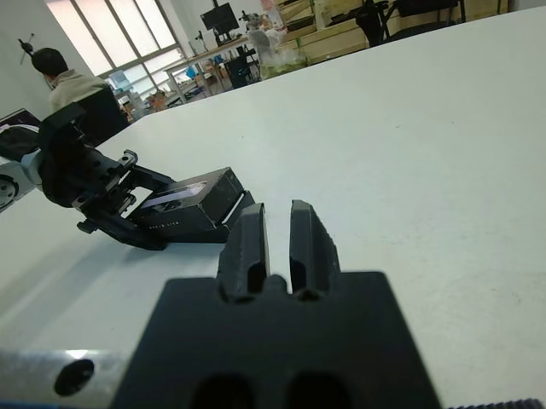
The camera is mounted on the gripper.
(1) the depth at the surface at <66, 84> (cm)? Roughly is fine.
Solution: roughly 171 cm
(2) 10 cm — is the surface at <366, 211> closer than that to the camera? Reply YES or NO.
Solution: NO
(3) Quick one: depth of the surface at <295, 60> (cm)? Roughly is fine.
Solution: roughly 227 cm
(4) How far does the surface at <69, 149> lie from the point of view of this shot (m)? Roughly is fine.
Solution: roughly 0.24 m
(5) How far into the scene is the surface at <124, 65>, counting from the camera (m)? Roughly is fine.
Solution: roughly 3.94 m
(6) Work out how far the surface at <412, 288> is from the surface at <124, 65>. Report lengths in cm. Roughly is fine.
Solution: roughly 519 cm
